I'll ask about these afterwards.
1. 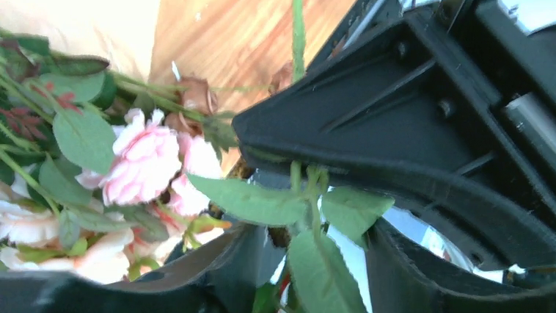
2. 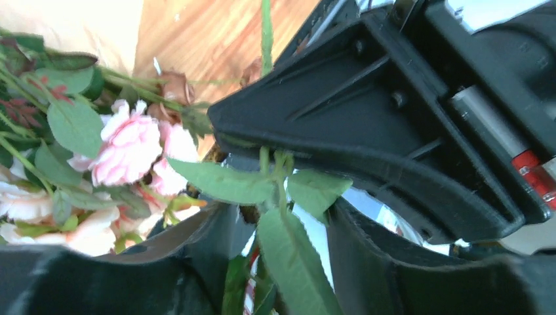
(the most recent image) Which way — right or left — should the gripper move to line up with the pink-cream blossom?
left
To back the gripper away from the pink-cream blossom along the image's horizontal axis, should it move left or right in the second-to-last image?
right
